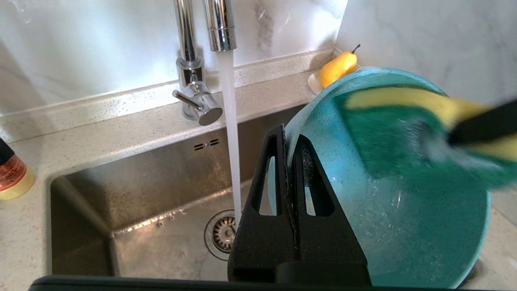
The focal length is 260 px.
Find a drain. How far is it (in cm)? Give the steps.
Pixel: (219, 229)
Edge pixels: (219, 212), (219, 258)
Apparent span = 258 − 212 = 46 px
True span ≈ 9.9 cm
Distance from the camera = focal length × true span ÷ apparent span = 260 × 9.9 ÷ 46 = 56.0 cm
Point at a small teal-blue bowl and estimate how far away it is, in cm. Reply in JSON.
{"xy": [419, 221], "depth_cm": 15.0}
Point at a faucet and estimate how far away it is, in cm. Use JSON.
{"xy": [202, 108], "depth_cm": 42.0}
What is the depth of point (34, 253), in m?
0.321
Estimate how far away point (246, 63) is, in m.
0.545
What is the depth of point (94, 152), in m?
0.441
